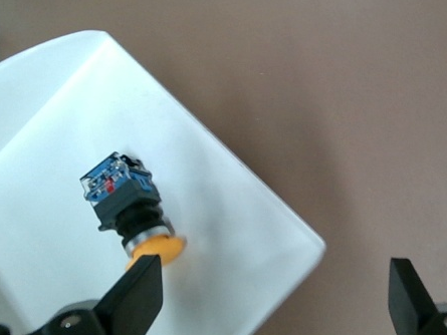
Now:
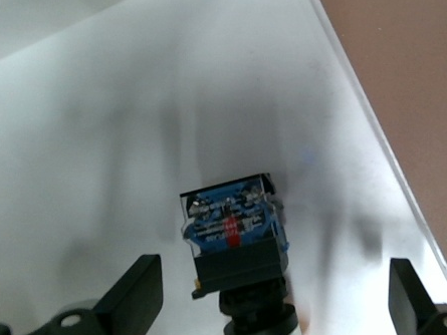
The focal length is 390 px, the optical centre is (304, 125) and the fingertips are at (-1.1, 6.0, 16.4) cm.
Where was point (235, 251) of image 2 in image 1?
[112, 194]
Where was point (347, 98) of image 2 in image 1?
[168, 103]
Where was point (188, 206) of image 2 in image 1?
[85, 182]
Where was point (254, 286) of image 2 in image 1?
[127, 208]
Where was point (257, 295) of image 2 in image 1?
[130, 211]
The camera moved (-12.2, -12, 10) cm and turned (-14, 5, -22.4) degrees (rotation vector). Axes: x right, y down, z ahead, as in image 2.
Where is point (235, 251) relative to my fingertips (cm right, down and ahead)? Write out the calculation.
In image 1: (112, 194)
Lens distortion: small
Corrected for the turn = (112, 194) rotated by (14, -5, 22.4) degrees = (72, 11)
Parallax in y = 11 − 251 = -240 px
Pixels from centre = 11 − 125 = -114 px
Depth = (focal length × move down − pixels from centre × move ahead) ÷ parallax = (390 × (-12) − (-114) × 10) ÷ (-240) = (-4680 − (-1140)) ÷ (-240) = -3540 ÷ (-240) = 14.8 cm
Right of the camera = (x − centre x) × depth ÷ focal length = (235 − 304) × 14.8 ÷ 390 = -2.6 cm
Down from the camera = (y − centre y) × depth ÷ focal length = (251 − 125) × 14.8 ÷ 390 = 4.8 cm
Offset = (right, down, depth) − fingertips = (-2.6, 4.8, 14.8) − (-1.1, 6.0, 16.4) = (-1.5, -1.2, -1.6) cm
Would the fingertips close on that exact spot? maybe
